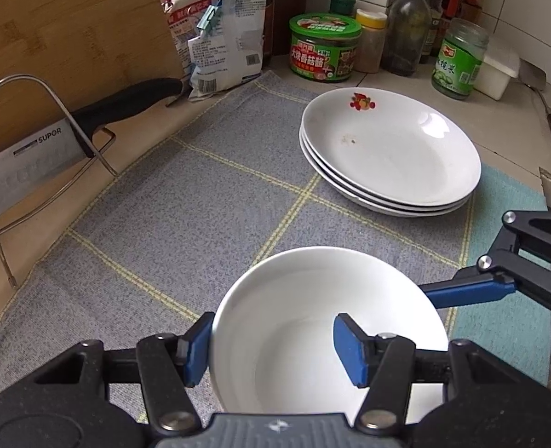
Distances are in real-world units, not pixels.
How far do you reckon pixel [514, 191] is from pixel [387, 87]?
24.3 cm

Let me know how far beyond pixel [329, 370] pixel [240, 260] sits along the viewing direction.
10.8 cm

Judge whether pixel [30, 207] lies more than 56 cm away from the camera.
no

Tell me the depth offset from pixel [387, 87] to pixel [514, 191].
-13.1 cm

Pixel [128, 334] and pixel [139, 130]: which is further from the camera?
pixel [139, 130]

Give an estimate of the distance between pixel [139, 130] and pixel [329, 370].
33.4 cm

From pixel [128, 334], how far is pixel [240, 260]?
10.2 cm

